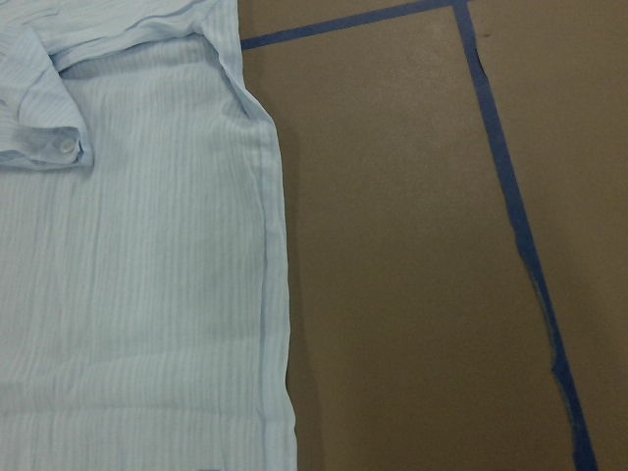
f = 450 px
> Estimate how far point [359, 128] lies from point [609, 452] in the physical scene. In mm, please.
223 millimetres
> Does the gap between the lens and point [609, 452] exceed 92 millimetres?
yes
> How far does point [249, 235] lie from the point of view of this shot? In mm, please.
285 millimetres
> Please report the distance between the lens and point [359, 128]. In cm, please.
30.0 centimetres
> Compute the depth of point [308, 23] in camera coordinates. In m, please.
0.339 metres
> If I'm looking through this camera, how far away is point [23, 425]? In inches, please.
10.6 inches
